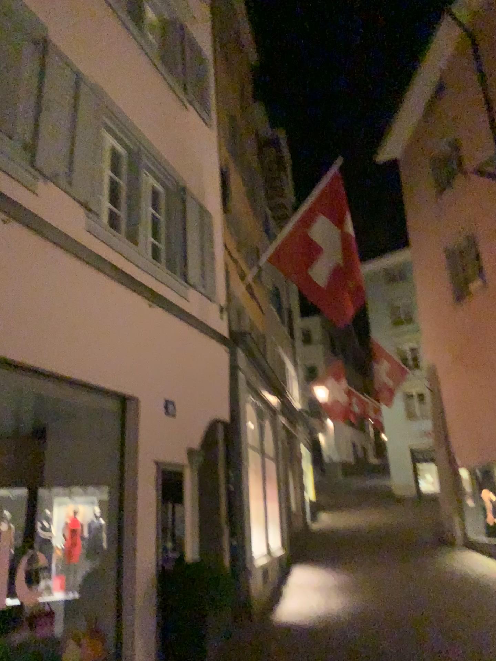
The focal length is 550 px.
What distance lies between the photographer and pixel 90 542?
14.8 ft

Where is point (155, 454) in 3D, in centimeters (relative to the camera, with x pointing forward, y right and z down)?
(493, -82, 118)

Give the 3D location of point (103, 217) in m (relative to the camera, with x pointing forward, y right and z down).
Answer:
(4.84, -1.26, -0.94)

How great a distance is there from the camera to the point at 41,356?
3869 millimetres

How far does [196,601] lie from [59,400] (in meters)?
2.01

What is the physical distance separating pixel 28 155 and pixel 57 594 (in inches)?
126

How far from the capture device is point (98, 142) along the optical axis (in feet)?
16.1

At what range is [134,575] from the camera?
4469 mm

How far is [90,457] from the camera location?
4.64 m

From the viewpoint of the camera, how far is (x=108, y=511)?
4.70 metres

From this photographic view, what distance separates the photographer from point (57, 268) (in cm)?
416

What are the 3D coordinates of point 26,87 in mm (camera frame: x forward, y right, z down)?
(4156, -1672, -1783)

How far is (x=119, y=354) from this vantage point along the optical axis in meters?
4.75

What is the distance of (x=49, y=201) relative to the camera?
4.18m
